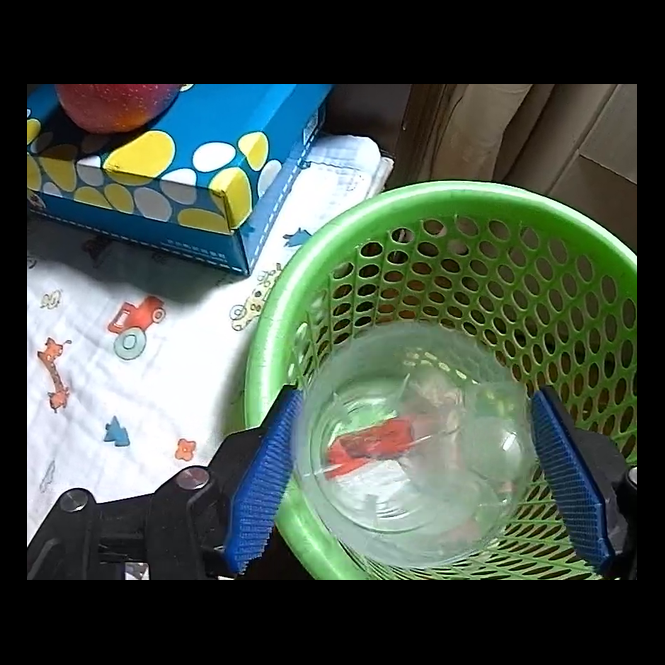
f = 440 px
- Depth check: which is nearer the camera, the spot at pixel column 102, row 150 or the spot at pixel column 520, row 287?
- the spot at pixel column 102, row 150
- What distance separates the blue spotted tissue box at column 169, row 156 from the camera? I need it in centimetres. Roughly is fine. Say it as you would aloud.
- twenty centimetres
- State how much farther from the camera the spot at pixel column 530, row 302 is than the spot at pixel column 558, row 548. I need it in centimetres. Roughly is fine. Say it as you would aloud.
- six centimetres
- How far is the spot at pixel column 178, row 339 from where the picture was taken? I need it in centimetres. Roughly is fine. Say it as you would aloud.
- twenty-five centimetres
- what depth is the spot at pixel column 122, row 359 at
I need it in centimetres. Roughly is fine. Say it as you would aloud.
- twenty-five centimetres
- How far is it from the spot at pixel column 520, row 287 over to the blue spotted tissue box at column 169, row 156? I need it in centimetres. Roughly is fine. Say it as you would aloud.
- twenty-six centimetres
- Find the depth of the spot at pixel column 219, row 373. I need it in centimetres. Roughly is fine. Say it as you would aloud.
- twenty-four centimetres
